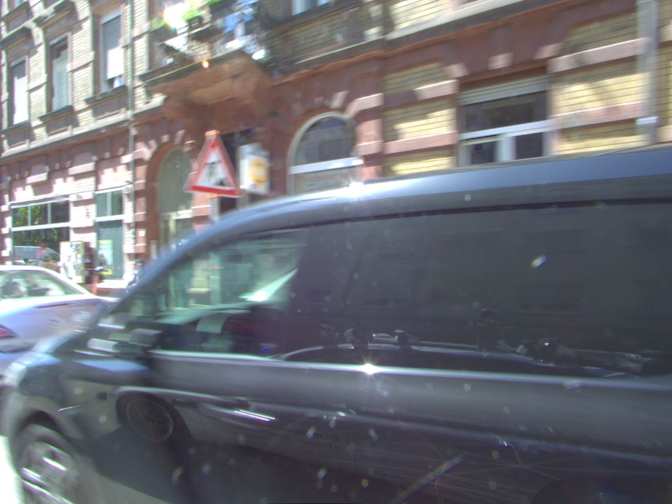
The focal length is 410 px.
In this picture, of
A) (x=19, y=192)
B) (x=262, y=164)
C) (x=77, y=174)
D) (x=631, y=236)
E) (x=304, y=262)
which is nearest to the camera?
(x=631, y=236)

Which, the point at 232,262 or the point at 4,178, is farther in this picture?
the point at 4,178

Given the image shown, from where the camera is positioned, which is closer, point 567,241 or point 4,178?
point 567,241

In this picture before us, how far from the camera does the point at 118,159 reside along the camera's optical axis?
32.2ft

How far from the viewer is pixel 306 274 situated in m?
1.55

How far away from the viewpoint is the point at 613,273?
112 centimetres

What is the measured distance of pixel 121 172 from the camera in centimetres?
984

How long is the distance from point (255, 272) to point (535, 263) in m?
1.01

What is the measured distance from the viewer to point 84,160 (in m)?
10.5

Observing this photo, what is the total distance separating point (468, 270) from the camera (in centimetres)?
127

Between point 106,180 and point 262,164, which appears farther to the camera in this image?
point 106,180

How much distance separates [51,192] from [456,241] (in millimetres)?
13483

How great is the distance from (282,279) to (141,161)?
9.04 metres

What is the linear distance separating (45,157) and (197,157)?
917cm

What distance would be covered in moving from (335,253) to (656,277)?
888 millimetres

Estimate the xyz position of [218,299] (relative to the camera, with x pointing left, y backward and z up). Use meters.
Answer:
(1.01, -3.49, -0.39)

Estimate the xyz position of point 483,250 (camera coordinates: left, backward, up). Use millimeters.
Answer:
(-433, -1242, 2)

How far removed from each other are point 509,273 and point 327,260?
60 centimetres

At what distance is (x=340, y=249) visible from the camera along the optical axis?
1.45 metres

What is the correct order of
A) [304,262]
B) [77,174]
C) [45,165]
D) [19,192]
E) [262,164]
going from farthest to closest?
[19,192] → [45,165] → [77,174] → [262,164] → [304,262]

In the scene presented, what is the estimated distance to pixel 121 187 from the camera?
31.8 feet

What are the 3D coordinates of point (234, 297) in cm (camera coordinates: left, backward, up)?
(88, -353, -39)

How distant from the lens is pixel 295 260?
1.55 m
